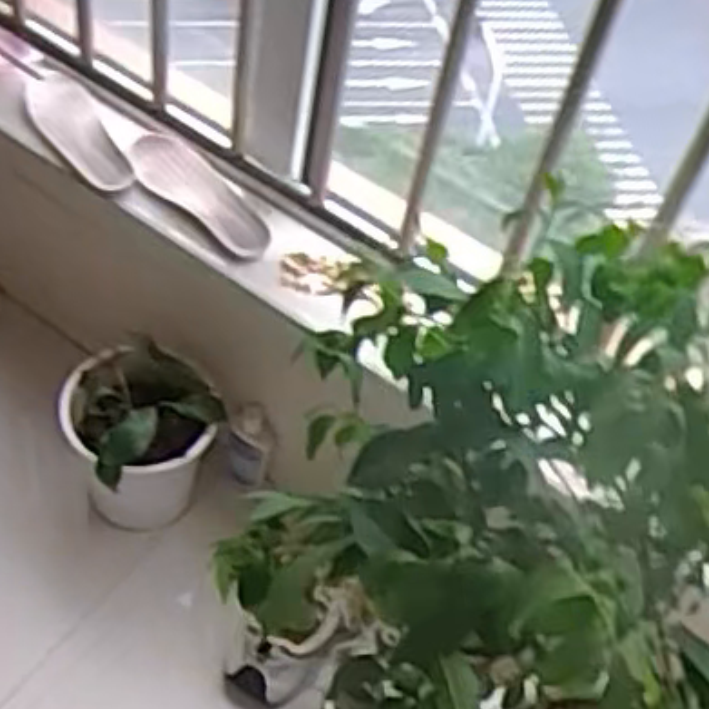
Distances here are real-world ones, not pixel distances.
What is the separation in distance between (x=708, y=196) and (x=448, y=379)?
318 millimetres

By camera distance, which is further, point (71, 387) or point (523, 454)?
point (71, 387)

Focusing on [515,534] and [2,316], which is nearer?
[515,534]

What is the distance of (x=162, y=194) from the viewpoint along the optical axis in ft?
4.669

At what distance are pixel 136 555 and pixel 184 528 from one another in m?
0.075

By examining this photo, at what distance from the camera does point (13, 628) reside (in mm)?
1552

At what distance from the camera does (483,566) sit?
2.365ft

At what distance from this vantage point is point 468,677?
721 mm

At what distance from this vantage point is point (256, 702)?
56.45 inches

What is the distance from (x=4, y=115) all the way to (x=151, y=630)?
71.1 centimetres

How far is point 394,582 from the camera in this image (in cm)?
72.4

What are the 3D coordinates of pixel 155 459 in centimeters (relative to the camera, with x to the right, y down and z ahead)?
(-24.4, 12.9, 140.5)

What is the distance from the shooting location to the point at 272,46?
4.445 feet

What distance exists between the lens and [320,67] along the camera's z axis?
1.292 metres

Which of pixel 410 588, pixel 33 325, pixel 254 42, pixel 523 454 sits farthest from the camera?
pixel 33 325

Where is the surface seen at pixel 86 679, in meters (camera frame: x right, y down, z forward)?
(-0.349, 0.422, 1.492)

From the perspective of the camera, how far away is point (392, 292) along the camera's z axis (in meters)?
0.847

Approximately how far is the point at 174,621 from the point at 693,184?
87.5cm

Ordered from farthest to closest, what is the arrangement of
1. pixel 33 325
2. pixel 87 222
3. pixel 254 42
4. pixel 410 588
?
pixel 33 325 → pixel 87 222 → pixel 254 42 → pixel 410 588

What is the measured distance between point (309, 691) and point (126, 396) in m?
0.434

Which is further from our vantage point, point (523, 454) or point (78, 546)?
point (78, 546)

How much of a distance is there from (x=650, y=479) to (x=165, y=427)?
814mm

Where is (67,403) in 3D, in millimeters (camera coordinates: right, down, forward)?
(-369, 63, 1470)
